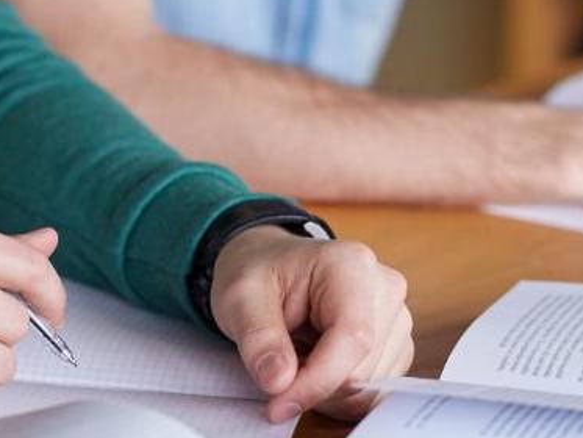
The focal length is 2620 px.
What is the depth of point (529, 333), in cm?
101.7
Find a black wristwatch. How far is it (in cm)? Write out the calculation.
Pixel: (235, 229)
Opposite edges: (186, 282), (296, 207)
Apparent size = sqrt((296 - 186)^2 + (282 - 207)^2) = 133 px
True size: about 5.4 cm
Distance = focal length * true size / apparent size = 2620 * 5.4 / 133 = 106.4 cm
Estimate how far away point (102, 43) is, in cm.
130.8
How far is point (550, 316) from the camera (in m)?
1.035
